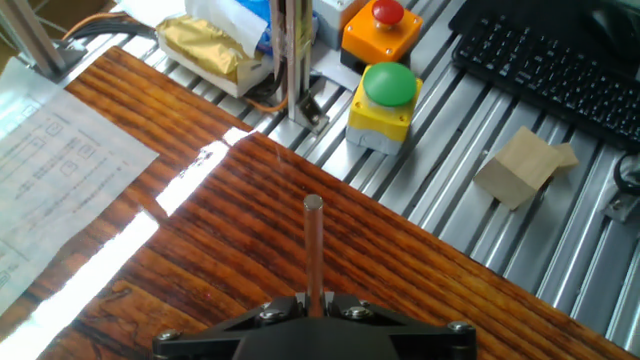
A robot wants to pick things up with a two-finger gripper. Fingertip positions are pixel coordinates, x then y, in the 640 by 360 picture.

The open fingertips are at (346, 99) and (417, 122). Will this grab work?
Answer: Yes

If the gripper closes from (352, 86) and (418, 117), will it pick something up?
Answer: Yes

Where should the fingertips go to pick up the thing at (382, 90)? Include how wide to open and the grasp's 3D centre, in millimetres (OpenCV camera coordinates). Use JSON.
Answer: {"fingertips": [[348, 89], [422, 111]], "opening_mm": 90, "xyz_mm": [72, -88, 524]}

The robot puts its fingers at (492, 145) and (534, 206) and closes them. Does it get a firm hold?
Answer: Yes

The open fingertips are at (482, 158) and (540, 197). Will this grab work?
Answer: Yes

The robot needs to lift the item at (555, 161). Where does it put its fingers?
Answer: [[488, 146], [550, 191]]

